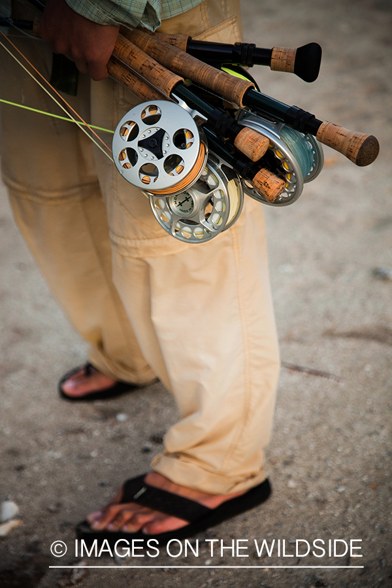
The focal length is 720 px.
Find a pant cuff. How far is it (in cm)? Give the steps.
Position in the image: (204, 476)
Opposite edges: (151, 464), (261, 483)
Size in the image = √((261 - 151)² + (483 - 464)²) = 112 px
True size ≈ 15.2 cm
Depth = focal length × true size / size in the image = 720 × 15.2 / 112 = 97.7 cm
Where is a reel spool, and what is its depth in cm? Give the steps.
Position in the image: (285, 157)
Opposite edges: (246, 110), (301, 193)
Size in the image = √((301 - 246)² + (193 - 110)²) = 100 px
True size ≈ 10.5 cm
Depth = focal length × true size / size in the image = 720 × 10.5 / 100 = 75.6 cm
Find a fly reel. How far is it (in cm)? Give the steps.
Position in the image: (159, 147)
Opposite edges: (125, 114), (193, 182)
Size in the image = √((193 - 125)² + (182 - 114)²) = 96 px
True size ≈ 10.3 cm
Depth = focal length × true size / size in the image = 720 × 10.3 / 96 = 77.3 cm
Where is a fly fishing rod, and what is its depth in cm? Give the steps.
Position in the image: (258, 100)
Opposite edges: (123, 34), (375, 157)
Size in the image = √((375 - 123)² + (157 - 34)²) = 280 px
True size ≈ 29.9 cm
Depth = focal length × true size / size in the image = 720 × 29.9 / 280 = 76.9 cm
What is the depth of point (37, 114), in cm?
96.0
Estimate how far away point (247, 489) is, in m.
1.02
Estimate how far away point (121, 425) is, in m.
1.20
